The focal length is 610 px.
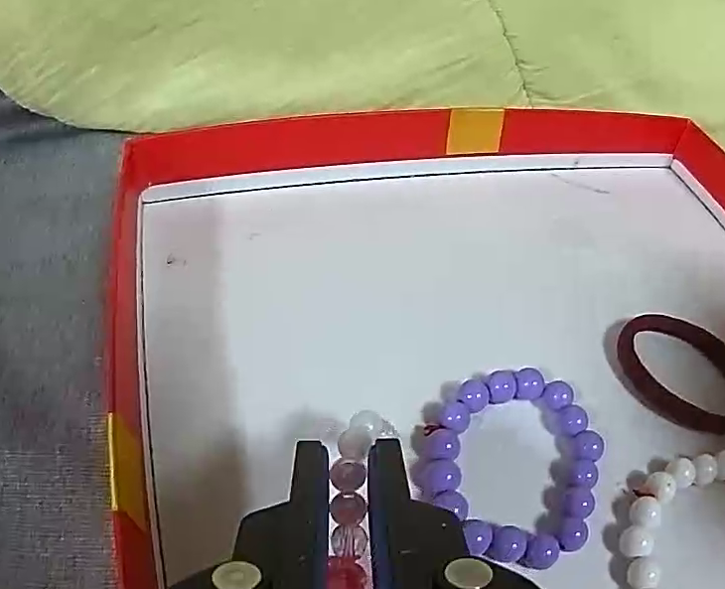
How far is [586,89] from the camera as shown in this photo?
0.886 feet

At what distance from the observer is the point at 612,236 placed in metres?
0.236

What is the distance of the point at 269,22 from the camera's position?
0.770 ft

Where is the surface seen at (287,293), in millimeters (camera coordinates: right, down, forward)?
(-25, 0, 199)

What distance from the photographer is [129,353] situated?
0.162 metres

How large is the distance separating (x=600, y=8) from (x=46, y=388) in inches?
11.15

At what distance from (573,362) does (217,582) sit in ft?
0.478

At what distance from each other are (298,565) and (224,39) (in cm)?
21.8

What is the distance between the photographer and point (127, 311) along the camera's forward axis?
0.553 ft

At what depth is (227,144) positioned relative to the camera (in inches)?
8.60

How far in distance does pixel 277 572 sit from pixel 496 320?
0.440ft

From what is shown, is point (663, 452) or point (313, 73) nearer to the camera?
point (663, 452)

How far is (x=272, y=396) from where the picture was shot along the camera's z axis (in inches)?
6.79

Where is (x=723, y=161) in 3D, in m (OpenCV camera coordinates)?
(0.174, -0.064, 0.251)

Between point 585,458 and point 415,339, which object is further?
point 415,339

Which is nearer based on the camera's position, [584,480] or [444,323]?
[584,480]

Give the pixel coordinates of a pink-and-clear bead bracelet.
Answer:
(352, 539)

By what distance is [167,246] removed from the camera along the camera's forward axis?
8.19 inches
